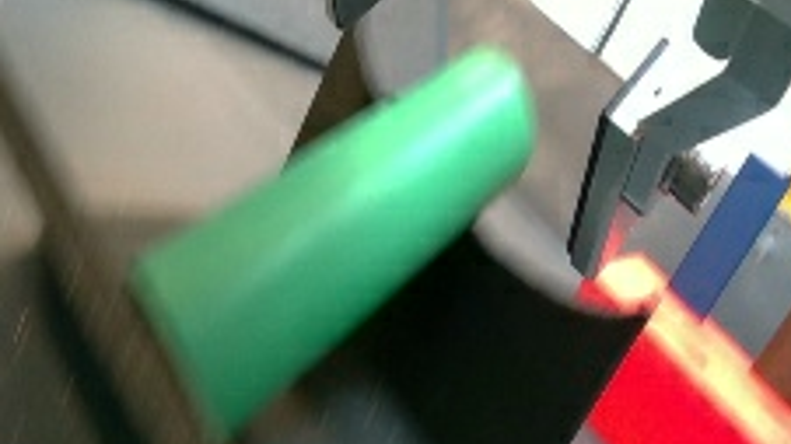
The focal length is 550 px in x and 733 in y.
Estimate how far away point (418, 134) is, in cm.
13.1
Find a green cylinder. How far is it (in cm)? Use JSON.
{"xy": [243, 302], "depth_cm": 10.0}
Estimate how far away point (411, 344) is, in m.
0.169
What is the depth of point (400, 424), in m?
0.165
